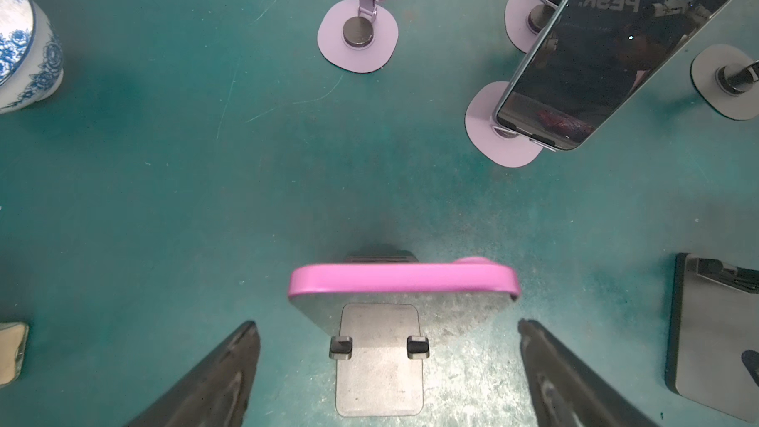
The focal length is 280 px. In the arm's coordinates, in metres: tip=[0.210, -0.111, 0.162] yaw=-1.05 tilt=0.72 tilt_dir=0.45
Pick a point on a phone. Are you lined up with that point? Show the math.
Phone: at (403, 281)
Going straight down, the gripper lands at: (379, 289)
Gap right in the picture ≈ 0.002 m
Gap up in the picture ≈ 0.020 m
Picture right, in the arm's axes = (cos(yaw), sin(yaw)) = (cos(-1.05), sin(-1.05)) = (0.498, -0.867)
Picture up, in the arm's axes = (-sin(yaw), cos(yaw)) = (0.867, 0.498)
Move = gap right * picture right + gap up * picture up = 0.002 * (0.498, -0.867) + 0.020 * (0.867, 0.498) = (0.018, 0.008) m
Target = tip + move = (0.210, -0.111) + (0.018, 0.008) = (0.228, -0.103) m
Length of the move = sqrt(0.018^2 + 0.008^2) = 0.01970 m
Lined up (within 0.02 m)? 0.01970 < 0.02, so yes
